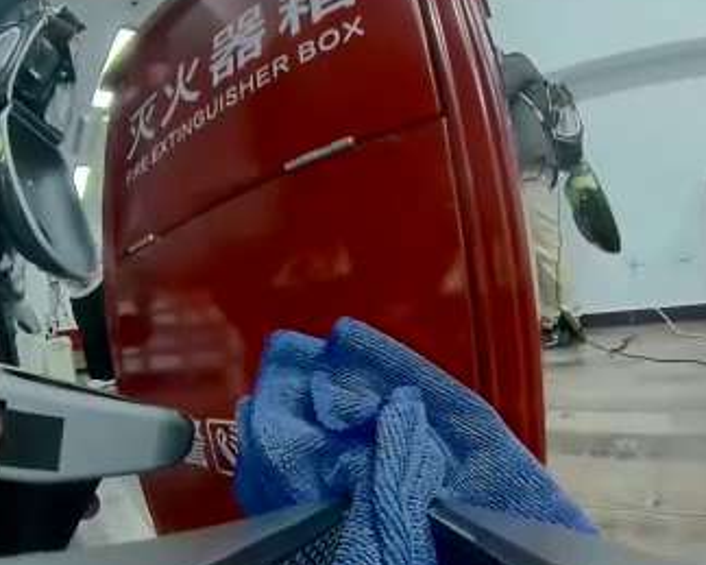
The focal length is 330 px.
* **real distance the surface at (582, 302) to the surface at (652, 94) (centimetres):** 122
* **real distance the surface at (652, 337) to the surface at (676, 319) (centimetres):** 51
* **real distance the surface at (635, 116) to the surface at (672, 147) (centimetres):** 25
* **distance from camera to the surface at (582, 302) (centimetres):** 154
